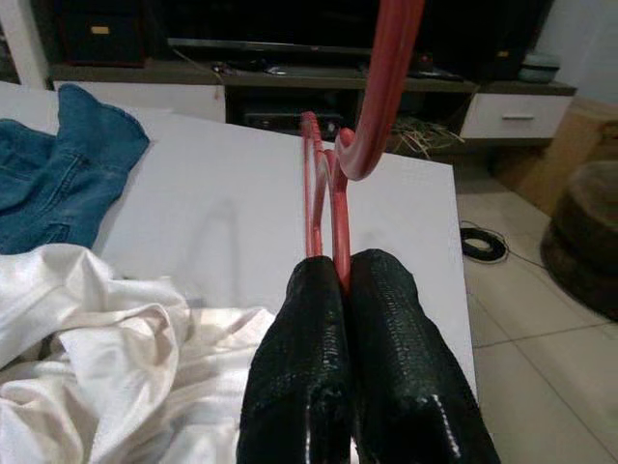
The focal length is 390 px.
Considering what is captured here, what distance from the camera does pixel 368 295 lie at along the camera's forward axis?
0.248 ft

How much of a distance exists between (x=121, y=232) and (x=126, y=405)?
0.779ft

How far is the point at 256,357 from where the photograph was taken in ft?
0.223

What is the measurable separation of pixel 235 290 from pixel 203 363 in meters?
0.099

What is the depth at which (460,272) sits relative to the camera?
0.383 metres

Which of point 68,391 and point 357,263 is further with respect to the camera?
point 68,391

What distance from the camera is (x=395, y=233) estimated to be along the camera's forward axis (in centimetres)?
42.8

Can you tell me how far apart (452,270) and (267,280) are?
181 mm

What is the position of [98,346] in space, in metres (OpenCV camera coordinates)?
(-0.108, 0.061, 0.200)

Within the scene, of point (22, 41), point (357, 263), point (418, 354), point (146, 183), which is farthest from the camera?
point (22, 41)

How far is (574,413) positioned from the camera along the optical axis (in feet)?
3.369

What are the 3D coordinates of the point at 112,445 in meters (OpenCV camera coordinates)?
(-0.087, 0.096, 0.173)

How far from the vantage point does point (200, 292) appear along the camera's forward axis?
1.051ft

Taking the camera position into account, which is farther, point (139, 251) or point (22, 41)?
point (22, 41)

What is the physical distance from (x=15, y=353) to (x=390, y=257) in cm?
20.6

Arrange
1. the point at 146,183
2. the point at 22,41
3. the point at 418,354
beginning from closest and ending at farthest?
the point at 418,354 → the point at 146,183 → the point at 22,41

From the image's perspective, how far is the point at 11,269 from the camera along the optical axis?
22.1cm

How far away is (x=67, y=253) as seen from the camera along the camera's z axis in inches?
9.51

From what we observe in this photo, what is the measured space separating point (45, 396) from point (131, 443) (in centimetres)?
4.8

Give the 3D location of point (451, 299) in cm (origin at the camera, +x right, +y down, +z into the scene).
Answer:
(12.7, 6.3, 34.8)

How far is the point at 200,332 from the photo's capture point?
264mm

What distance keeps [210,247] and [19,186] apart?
226 mm

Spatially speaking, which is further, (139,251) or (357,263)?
(139,251)
